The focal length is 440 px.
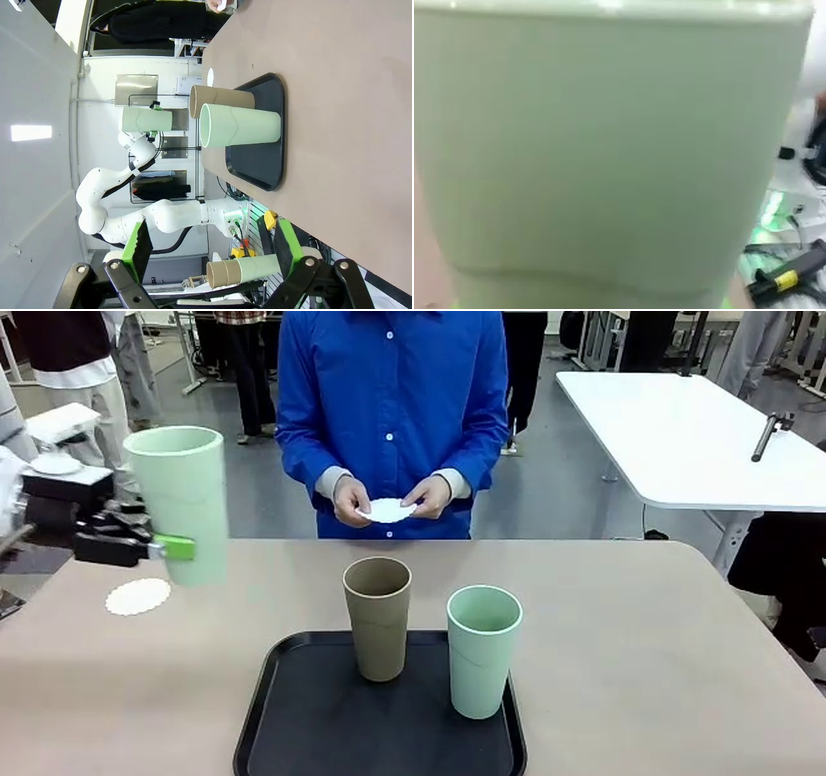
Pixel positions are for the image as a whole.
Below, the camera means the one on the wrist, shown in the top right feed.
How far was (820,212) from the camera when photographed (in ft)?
2.954

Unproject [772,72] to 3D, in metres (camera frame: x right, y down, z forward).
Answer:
(0.021, -0.011, 0.059)

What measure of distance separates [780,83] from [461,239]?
5.7 cm

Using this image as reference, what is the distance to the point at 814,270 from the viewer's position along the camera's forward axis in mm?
719

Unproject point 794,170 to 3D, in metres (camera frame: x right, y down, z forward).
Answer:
(0.338, 0.033, 0.816)

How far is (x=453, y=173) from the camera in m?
0.063

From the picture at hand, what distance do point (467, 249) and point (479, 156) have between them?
21mm

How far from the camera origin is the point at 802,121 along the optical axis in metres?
0.775

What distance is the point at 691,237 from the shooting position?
0.226 feet

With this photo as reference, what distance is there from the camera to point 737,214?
0.237ft

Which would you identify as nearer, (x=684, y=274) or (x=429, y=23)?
(x=429, y=23)

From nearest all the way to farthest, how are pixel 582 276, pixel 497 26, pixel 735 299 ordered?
pixel 497 26, pixel 582 276, pixel 735 299

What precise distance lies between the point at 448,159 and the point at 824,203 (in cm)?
105.1

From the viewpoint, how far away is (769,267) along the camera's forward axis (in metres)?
0.758

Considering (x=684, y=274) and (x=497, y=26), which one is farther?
(x=684, y=274)

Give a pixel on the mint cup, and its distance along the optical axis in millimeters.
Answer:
(599, 176), 59 millimeters

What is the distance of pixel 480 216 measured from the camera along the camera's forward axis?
66 mm

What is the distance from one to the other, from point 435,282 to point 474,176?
45.3cm
